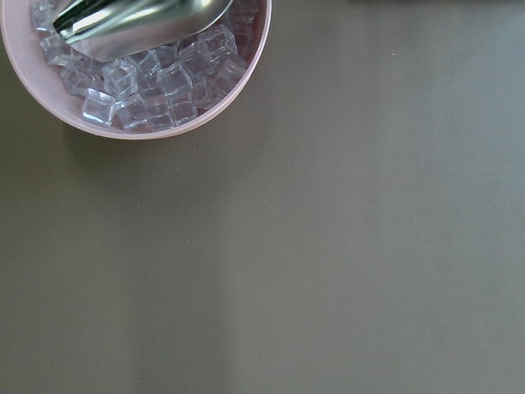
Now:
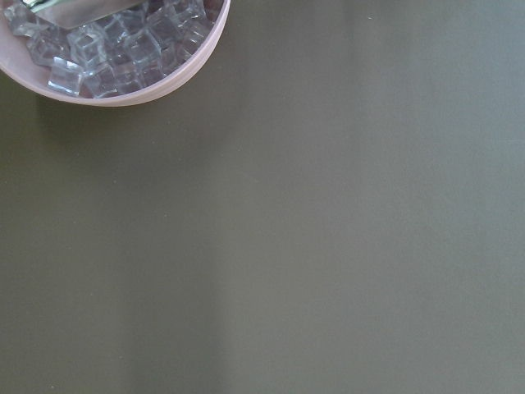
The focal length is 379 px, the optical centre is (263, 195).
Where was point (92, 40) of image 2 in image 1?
[126, 73]
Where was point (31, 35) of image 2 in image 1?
[65, 65]
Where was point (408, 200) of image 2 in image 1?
[427, 235]
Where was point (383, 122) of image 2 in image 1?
[404, 157]
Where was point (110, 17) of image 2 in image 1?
[145, 52]
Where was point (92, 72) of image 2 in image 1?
[124, 104]
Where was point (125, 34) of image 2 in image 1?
[157, 67]
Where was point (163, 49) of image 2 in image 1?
[194, 83]
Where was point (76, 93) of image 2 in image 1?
[108, 123]
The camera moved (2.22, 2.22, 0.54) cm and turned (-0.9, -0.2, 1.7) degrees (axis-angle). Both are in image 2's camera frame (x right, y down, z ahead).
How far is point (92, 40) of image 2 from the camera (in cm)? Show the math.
In image 1: (126, 73)
Lens distortion: small
Corrected for the turn = (126, 73) rotated by (0.9, 0.2, -1.7) degrees = (123, 71)
Parallax in x = 123 − 92 = 31 px
Pixels from centre = 123 − 263 = -140 px
Depth = (focal length × move right − pixels from centre × move ahead) ÷ parallax = (379 × 2.22 − (-140) × 0.54) ÷ 31 = (841.38 − (-75.6)) ÷ 31 = 916.98 ÷ 31 = 29.6 cm
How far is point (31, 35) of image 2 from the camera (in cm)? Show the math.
In image 1: (65, 65)
Lens distortion: small
Corrected for the turn = (65, 65) rotated by (0.9, 0.2, -1.7) degrees = (62, 65)
Parallax in x = 62 − 31 = 31 px
Pixels from centre = 62 − 263 = -201 px
Depth = (focal length × move right − pixels from centre × move ahead) ÷ parallax = (379 × 2.22 − (-201) × 0.54) ÷ 31 = (841.38 − (-108.54)) ÷ 31 = 949.92 ÷ 31 = 30.6 cm
